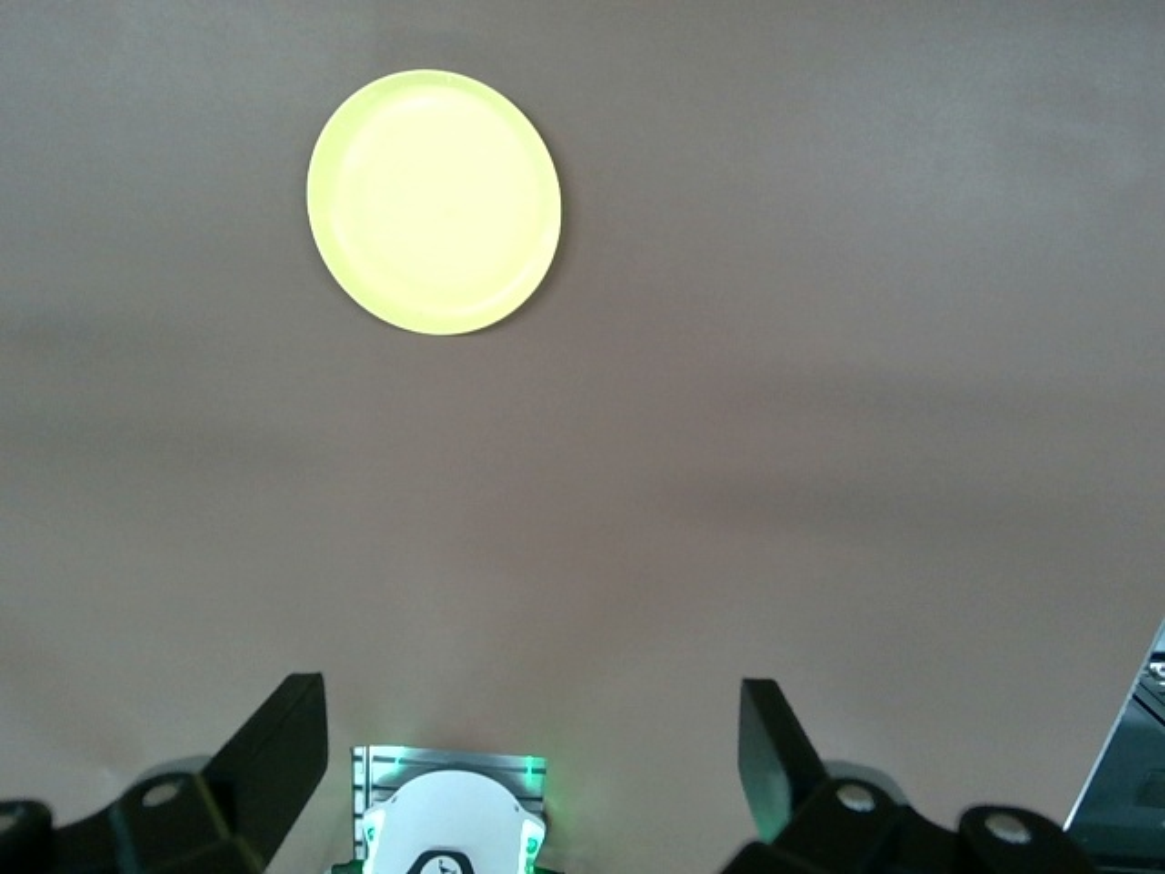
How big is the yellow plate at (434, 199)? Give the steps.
True size ≈ 18.6 cm
Opposite edges: (434, 71), (434, 334)
Apparent size = 334 - 71 = 263 px
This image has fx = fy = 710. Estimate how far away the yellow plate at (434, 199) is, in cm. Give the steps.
Depth = focal length * true size / apparent size = 710 * 18.6 / 263 = 50.2 cm
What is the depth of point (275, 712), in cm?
12.9
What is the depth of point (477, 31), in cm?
49.1
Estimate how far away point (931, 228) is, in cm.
54.3
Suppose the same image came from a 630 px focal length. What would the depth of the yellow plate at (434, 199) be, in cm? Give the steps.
Depth = focal length * true size / apparent size = 630 * 18.6 / 263 = 44.6 cm
